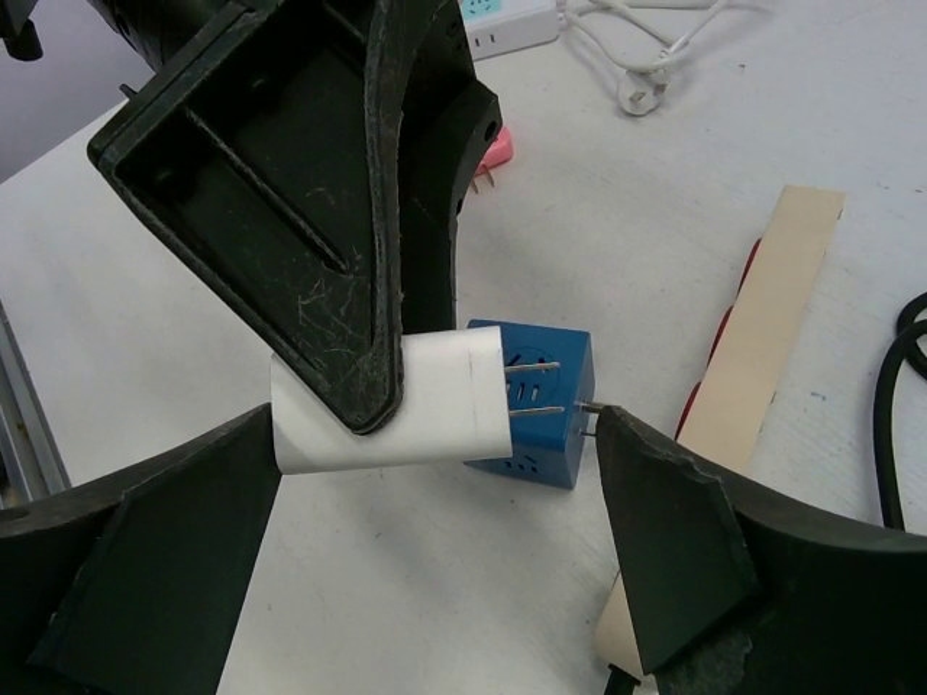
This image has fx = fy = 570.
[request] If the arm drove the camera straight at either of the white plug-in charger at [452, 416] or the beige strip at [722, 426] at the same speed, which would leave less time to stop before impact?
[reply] the white plug-in charger
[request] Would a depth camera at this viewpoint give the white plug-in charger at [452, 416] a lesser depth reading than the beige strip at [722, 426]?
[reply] yes
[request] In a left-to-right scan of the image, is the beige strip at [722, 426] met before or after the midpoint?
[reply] after
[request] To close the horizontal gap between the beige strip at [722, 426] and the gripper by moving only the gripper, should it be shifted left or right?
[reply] right
